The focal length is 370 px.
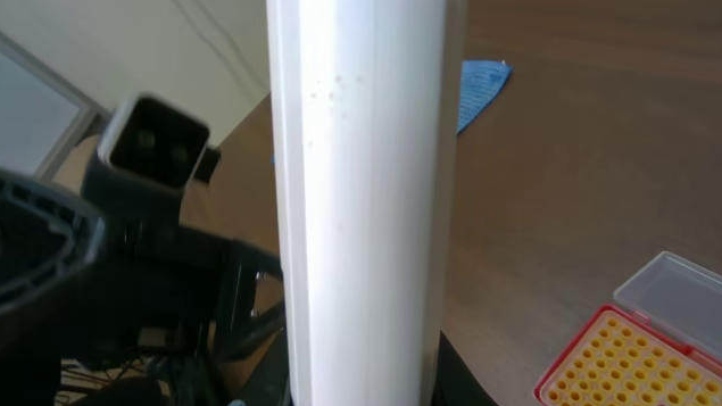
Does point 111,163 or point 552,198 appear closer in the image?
point 111,163

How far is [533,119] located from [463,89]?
0.12 metres

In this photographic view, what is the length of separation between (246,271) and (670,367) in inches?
10.43

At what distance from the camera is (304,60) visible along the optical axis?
0.165 ft

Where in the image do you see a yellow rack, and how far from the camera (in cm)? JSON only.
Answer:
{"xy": [628, 362], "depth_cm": 23.9}

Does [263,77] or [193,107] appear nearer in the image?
[193,107]

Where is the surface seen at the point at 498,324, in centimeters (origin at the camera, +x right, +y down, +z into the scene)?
(12.8, 11.3, 34.5)

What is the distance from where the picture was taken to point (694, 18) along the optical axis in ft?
1.36

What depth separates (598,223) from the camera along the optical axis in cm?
35.0

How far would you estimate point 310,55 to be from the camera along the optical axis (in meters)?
0.05

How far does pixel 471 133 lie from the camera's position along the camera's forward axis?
48.4cm

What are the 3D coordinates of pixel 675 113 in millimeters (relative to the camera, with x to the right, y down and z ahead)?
(312, -89, 369)

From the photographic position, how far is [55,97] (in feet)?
3.16

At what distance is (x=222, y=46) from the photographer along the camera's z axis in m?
1.50

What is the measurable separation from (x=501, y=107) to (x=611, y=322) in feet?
1.00

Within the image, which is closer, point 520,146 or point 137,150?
point 137,150

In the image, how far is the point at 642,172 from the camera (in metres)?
0.35

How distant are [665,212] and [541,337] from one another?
0.16 m
